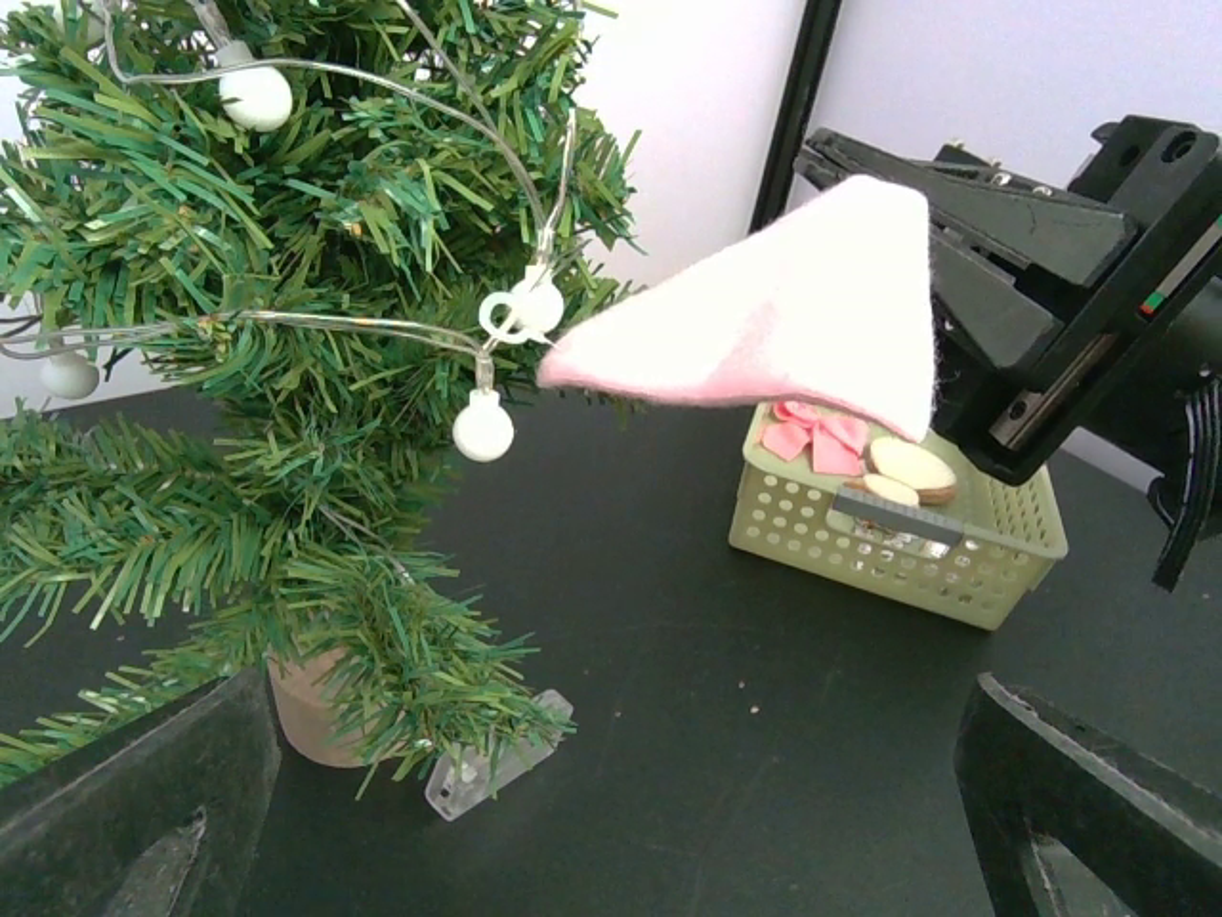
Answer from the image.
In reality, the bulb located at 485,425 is 15 mm wide.
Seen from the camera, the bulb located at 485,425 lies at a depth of 192 mm.
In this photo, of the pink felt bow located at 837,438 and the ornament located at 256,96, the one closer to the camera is the ornament.
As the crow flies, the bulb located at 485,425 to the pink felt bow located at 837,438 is 524 mm.
